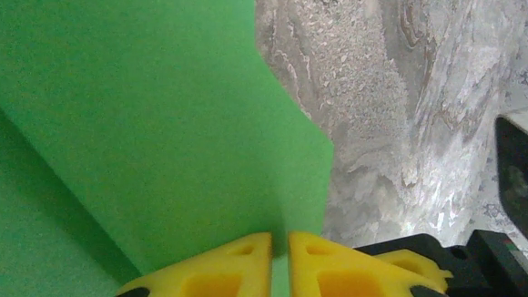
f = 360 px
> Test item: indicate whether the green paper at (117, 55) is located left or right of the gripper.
left
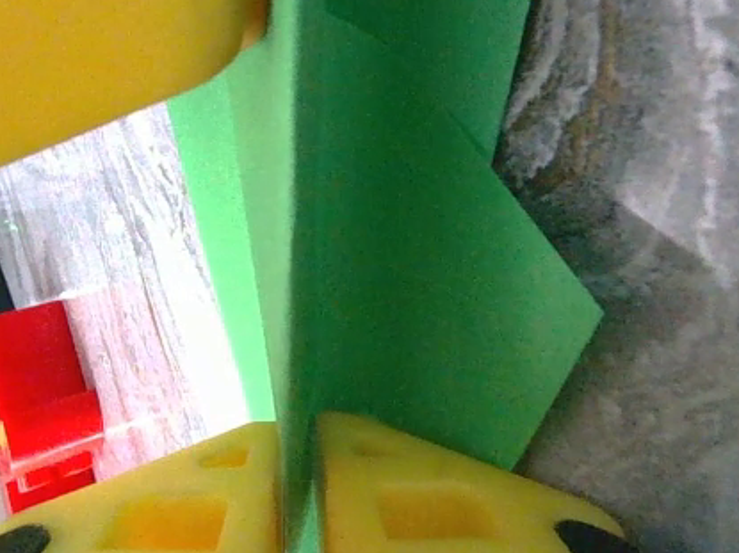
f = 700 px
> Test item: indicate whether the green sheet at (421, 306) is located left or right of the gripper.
right
